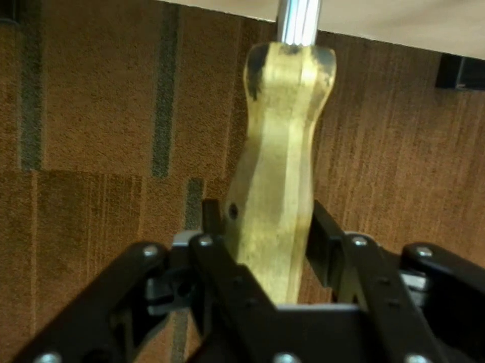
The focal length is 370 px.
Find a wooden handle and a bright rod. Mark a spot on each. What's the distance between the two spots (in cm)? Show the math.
Wooden handle: pixel (280, 152), depth ~ 14.3 cm
Bright rod: pixel (299, 22), depth ~ 13.9 cm
Difference across the image ~ 4.9 cm
Depth difference = 14.3 - 13.9 = 0.4 cm
Total distance = sqrt(difference across the image**2 + depth difference**2) = sqrt(4.9**2 + 0.4**2) = 4.9 cm
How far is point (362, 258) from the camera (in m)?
0.111
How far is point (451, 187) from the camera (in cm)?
113.3
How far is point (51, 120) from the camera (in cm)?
89.2
